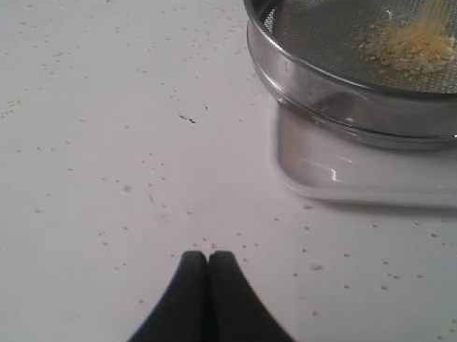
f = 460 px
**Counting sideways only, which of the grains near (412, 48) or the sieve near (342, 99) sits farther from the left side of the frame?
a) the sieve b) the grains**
b

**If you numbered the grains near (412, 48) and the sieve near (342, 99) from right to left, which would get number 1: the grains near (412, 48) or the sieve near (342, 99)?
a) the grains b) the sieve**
a

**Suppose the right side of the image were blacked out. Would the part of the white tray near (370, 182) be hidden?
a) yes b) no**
a

